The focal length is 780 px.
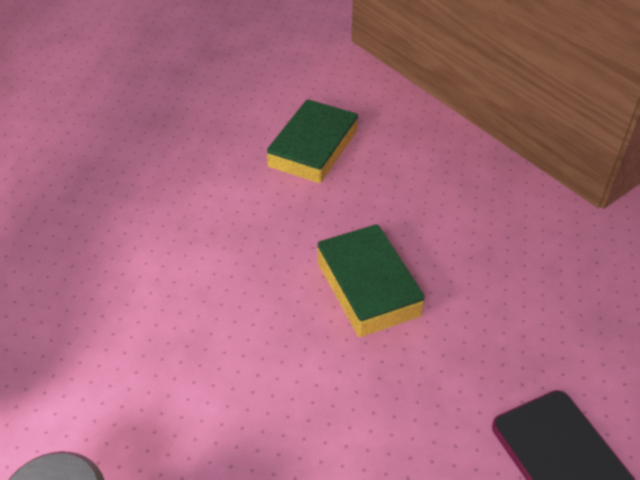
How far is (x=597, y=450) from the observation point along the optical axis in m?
0.62

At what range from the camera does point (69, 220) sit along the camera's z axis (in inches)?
31.84

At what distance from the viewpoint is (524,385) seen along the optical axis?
0.68 metres

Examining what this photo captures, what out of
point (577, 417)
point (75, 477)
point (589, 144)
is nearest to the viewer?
point (75, 477)

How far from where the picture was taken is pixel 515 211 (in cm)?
82.0

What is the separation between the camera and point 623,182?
0.81 meters

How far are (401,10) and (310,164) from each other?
240 millimetres

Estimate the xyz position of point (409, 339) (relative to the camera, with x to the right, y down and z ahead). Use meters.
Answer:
(0.081, 0.090, 0.708)

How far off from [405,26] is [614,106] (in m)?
0.29

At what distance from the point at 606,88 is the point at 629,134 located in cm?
5.0

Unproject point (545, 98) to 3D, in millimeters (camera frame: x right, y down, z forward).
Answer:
(234, -147, 811)

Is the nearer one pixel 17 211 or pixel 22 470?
pixel 22 470

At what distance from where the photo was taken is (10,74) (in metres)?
0.98

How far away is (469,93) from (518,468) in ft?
1.47

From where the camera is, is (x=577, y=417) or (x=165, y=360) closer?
(x=577, y=417)

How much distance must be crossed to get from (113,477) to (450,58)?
0.58m

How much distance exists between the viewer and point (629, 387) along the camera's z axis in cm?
67.4

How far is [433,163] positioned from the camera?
871 millimetres

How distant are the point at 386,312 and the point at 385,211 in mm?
156

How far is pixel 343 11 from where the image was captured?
108.8 centimetres

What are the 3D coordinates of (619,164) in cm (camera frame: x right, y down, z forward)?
(29.8, -7.5, 77.8)

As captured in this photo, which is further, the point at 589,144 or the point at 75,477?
the point at 589,144

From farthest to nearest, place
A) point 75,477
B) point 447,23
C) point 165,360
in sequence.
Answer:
point 447,23
point 165,360
point 75,477
